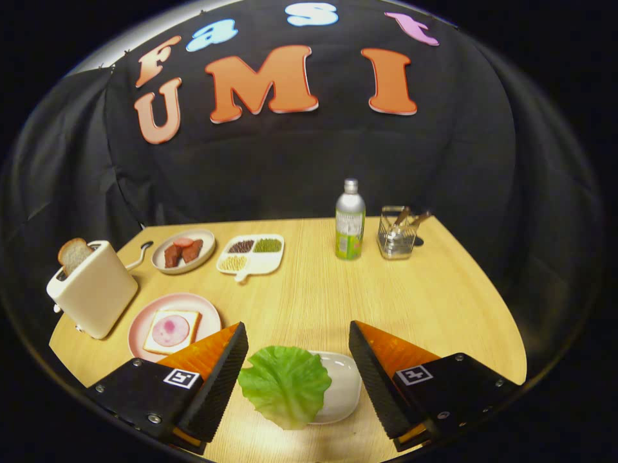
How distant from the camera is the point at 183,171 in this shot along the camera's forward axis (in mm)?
720

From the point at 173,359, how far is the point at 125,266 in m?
0.66

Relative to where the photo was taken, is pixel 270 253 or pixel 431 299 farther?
pixel 270 253

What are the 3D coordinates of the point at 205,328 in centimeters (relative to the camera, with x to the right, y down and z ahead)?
(-17.5, 19.0, 29.2)

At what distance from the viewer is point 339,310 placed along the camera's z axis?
1.106 feet

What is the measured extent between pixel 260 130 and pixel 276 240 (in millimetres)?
414

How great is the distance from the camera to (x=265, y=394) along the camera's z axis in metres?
0.18

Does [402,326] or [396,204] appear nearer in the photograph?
[402,326]

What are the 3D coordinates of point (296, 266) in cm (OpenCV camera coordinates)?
(-2.7, 8.7, 45.2)

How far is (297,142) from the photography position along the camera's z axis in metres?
0.61

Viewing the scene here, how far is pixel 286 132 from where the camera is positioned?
59.5 centimetres

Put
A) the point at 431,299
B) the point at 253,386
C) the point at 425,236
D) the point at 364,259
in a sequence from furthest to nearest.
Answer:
the point at 425,236, the point at 364,259, the point at 431,299, the point at 253,386

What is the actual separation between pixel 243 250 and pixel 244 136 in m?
0.44

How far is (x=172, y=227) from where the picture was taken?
0.71m

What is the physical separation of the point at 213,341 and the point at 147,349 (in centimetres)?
28.9

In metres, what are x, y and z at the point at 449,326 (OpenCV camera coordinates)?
(0.245, 0.183, 0.265)

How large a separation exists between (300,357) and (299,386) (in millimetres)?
49

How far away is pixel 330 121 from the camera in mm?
561

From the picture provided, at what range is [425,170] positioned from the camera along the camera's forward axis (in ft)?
1.97

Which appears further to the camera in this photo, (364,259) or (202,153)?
(202,153)

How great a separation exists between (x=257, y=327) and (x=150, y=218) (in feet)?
3.29

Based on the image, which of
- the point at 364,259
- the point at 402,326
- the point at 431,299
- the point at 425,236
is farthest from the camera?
the point at 425,236

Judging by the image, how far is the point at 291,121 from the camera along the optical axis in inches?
22.56
